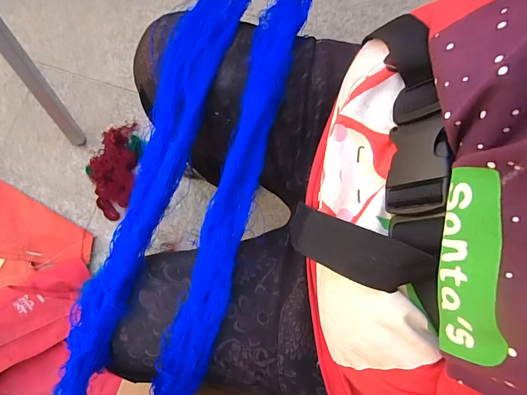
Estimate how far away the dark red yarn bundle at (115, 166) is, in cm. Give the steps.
Endpoints: (134, 122), (107, 219)
True size ≈ 24.8 cm
Apparent size = √((134 − 107)² + (219 − 122)²) = 101 px
Focal length ≈ 340 px
Distance from the camera = focal length × true size ÷ apparent size = 340 × 24.8 ÷ 101 = 83.5 cm
